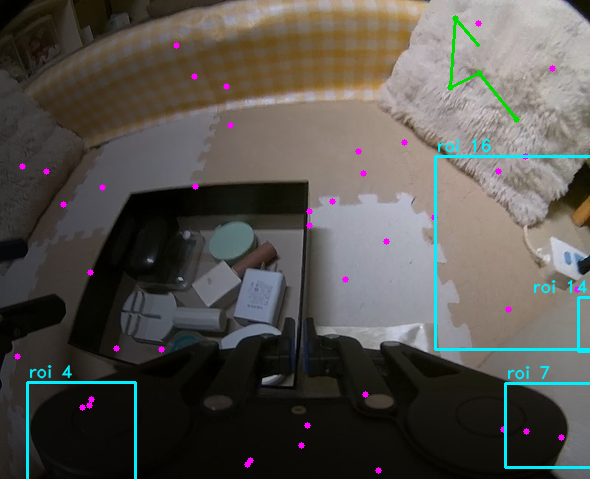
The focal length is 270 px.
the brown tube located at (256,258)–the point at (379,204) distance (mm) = 158
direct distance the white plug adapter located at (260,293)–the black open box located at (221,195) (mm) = 105
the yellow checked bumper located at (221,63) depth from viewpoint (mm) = 381
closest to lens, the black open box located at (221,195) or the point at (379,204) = black open box located at (221,195)
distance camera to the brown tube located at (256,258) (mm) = 255
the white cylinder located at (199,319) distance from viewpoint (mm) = 212
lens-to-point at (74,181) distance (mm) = 412
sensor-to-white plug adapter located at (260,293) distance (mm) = 226
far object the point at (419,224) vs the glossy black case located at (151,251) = point at (419,224)
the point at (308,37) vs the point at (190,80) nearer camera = point at (308,37)
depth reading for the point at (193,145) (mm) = 414
